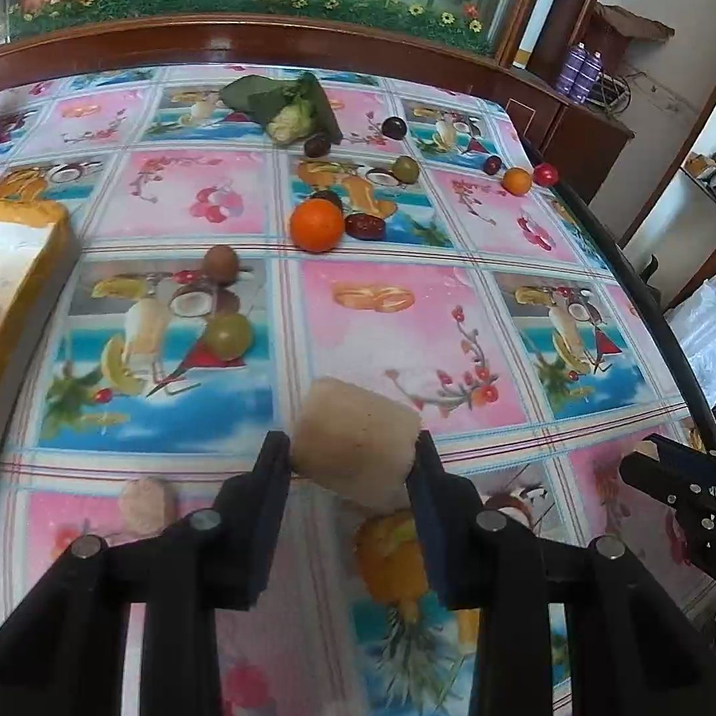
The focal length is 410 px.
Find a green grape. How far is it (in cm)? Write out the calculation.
Pixel: (230, 333)
Edges: (212, 353), (245, 317)
Size in the image = √((245 - 212)² + (353 - 317)²) = 49 px
True size ≈ 2.4 cm
Distance from the camera = focal length · true size / size in the image = 410 · 2.4 / 49 = 20.1 cm
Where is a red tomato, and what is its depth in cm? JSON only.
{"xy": [545, 175], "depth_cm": 42.2}
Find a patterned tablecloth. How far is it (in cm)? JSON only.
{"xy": [406, 319], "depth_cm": 24.9}
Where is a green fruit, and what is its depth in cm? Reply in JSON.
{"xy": [406, 166], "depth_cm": 34.2}
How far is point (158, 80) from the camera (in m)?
0.39
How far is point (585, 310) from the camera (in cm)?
30.0
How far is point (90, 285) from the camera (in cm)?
21.3
